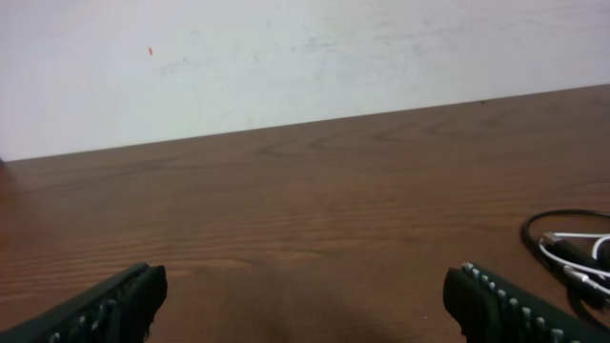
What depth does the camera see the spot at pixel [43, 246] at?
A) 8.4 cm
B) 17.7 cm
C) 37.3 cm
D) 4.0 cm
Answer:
C
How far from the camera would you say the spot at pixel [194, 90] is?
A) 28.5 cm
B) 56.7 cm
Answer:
B
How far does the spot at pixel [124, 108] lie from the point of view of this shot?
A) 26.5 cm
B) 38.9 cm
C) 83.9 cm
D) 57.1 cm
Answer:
D
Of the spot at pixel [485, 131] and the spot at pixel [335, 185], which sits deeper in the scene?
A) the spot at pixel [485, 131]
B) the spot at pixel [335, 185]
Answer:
A
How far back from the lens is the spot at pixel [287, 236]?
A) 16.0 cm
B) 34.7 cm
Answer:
B
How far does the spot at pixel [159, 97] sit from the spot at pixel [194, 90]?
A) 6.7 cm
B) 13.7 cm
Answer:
A
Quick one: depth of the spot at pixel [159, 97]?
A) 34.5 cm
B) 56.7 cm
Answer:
B
